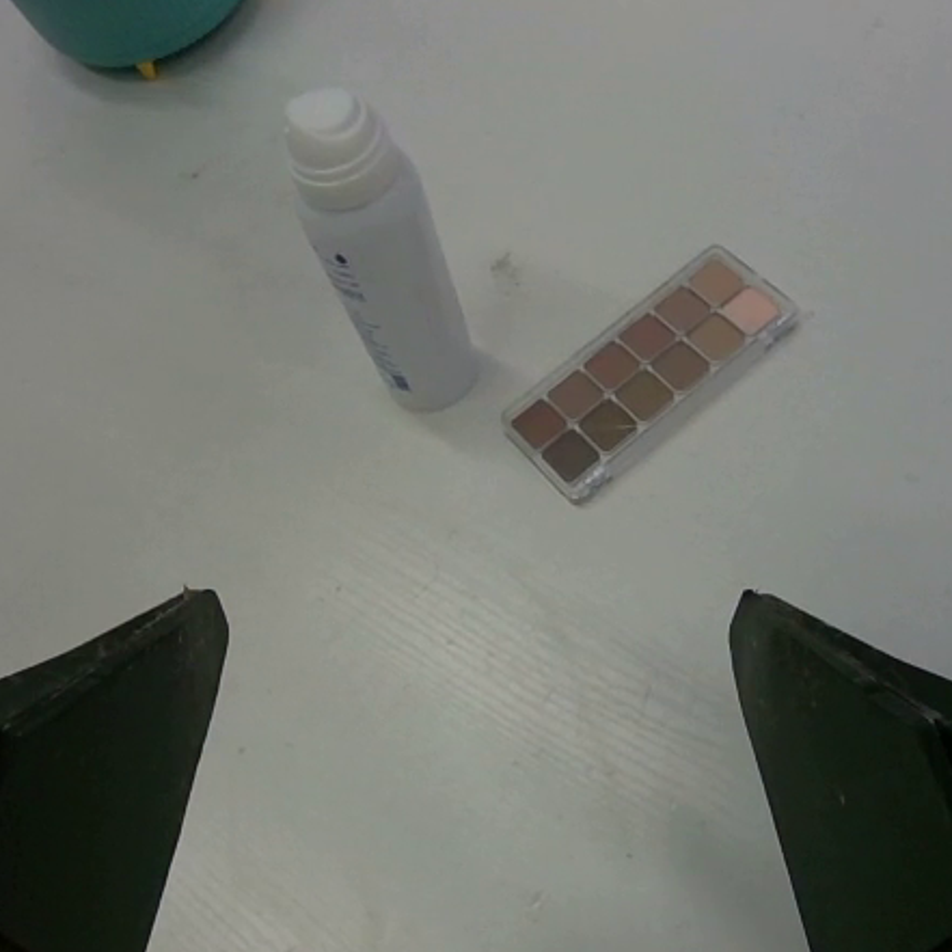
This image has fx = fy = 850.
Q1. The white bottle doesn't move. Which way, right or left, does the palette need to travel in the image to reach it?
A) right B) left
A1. B

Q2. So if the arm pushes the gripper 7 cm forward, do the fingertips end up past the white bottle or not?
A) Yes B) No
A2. B

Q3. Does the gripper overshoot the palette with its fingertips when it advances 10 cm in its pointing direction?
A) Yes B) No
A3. B

